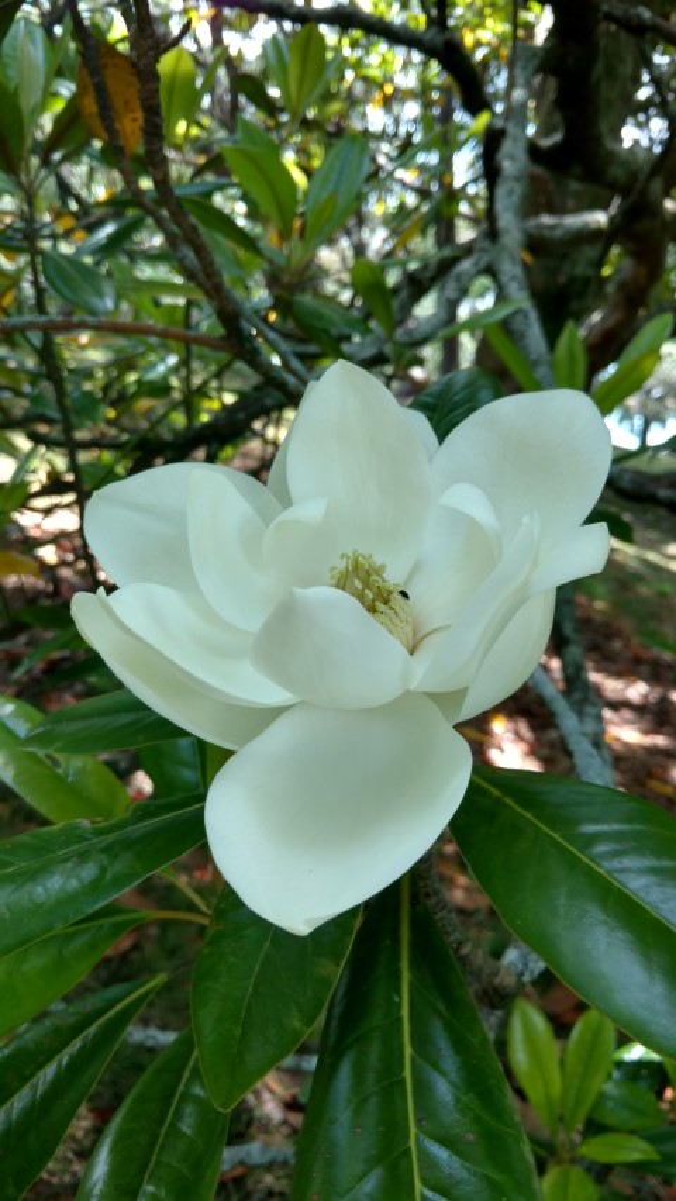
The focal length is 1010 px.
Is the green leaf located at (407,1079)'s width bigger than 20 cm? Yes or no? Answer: no
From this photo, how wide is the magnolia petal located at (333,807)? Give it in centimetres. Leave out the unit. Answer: 9.4
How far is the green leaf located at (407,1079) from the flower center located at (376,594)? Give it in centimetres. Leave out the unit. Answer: 18.7
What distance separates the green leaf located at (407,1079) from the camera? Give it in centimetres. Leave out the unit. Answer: 37.3
